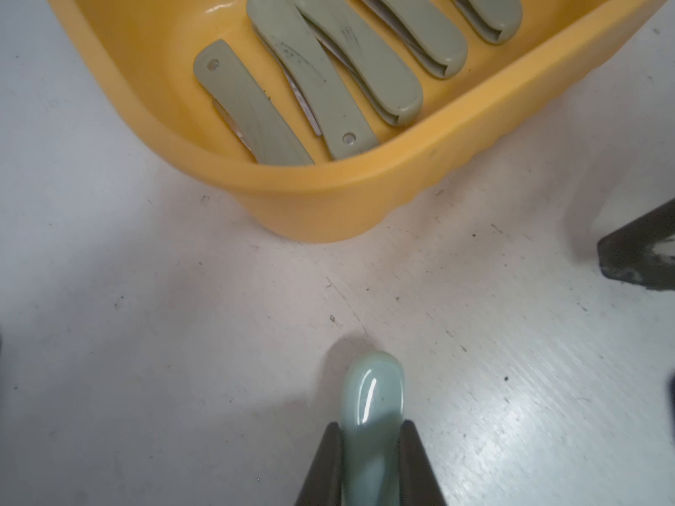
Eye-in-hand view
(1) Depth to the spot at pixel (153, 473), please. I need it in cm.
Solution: Around 10 centimetres.
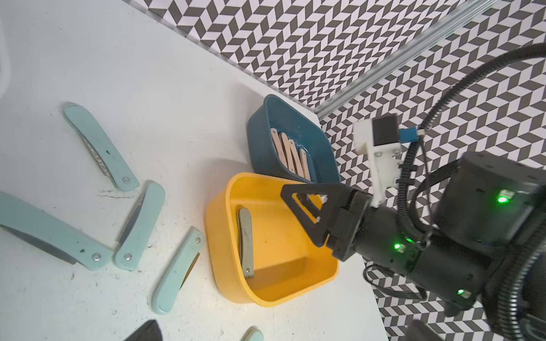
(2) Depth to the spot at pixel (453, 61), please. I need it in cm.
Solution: Around 67 centimetres.
